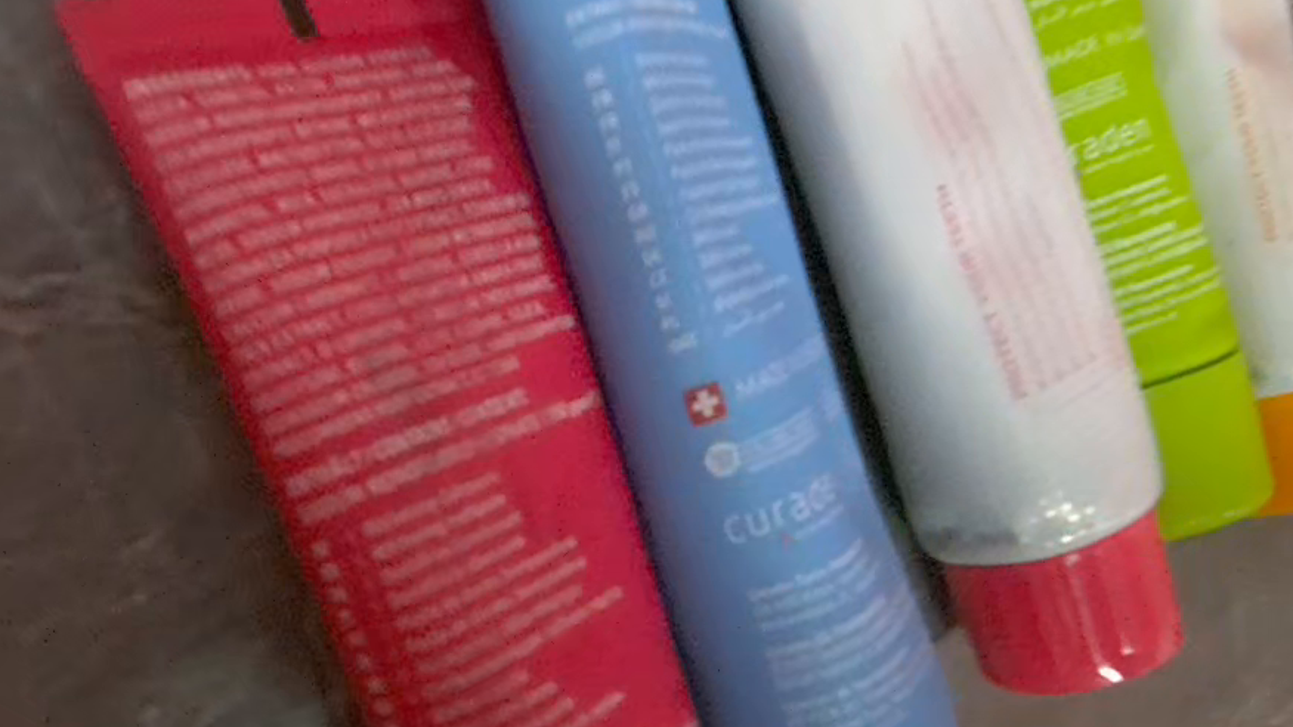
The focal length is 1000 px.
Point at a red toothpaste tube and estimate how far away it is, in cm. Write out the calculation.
Location: (411, 473)
Edges: (363, 718), (659, 595)
Size in pixels = √((659 − 363)² + (718 − 595)²) = 321 px
True size ≈ 3.3 cm
Depth = focal length × true size / size in pixels = 1000 × 3.3 / 321 = 10.3 cm
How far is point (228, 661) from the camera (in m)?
0.100
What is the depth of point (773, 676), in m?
0.106
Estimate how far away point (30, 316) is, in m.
0.091
